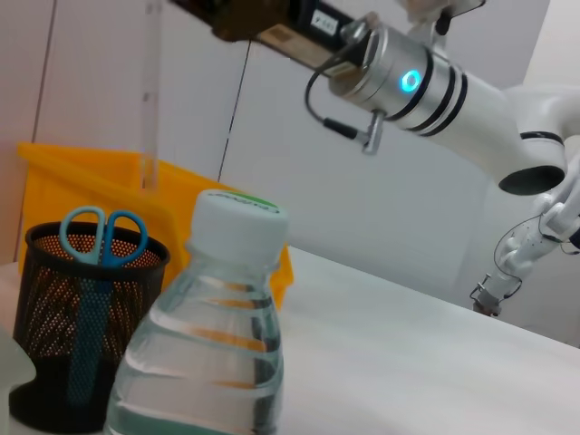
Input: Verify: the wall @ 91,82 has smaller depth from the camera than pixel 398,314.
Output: yes
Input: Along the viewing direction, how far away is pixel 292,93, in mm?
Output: approx. 852 millimetres
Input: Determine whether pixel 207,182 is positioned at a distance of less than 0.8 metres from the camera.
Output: yes
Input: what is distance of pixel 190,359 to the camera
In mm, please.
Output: approx. 177 millimetres
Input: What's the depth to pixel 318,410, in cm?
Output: approx. 41.4 centimetres
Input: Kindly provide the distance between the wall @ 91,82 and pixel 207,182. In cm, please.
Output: approx. 15.5 centimetres
